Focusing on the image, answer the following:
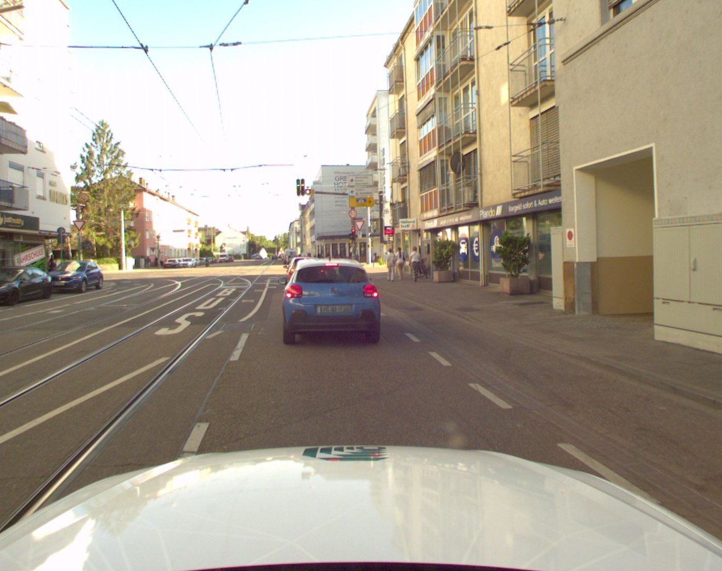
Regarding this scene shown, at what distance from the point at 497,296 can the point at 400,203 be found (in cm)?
1558

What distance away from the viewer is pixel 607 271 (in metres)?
11.2

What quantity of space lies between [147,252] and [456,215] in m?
68.7

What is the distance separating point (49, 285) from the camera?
21373 millimetres

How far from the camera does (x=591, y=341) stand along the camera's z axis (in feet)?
26.9

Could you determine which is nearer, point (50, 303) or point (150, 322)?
point (150, 322)

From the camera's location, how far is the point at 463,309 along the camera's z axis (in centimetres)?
1288

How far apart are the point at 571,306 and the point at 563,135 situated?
3717 millimetres

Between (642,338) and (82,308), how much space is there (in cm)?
1557

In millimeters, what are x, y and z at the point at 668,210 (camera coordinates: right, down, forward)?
(4934, -1221, 8389)

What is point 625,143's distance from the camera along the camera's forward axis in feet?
30.4

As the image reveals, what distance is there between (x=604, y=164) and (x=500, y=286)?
6266mm

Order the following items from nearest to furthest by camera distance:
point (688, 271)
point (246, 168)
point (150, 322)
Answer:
1. point (688, 271)
2. point (150, 322)
3. point (246, 168)

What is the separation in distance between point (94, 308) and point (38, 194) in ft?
55.2

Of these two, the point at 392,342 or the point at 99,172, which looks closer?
the point at 392,342

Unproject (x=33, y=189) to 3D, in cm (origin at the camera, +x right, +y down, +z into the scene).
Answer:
(-1855, -538, 2761)

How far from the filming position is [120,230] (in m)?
76.0

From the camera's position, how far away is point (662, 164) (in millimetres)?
8408

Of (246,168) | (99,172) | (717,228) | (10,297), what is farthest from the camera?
(99,172)

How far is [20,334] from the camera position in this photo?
10.7 meters

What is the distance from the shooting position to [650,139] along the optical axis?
8644mm

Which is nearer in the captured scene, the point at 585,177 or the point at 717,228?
the point at 717,228

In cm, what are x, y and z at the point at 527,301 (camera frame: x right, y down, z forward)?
(439, 39, 1385)
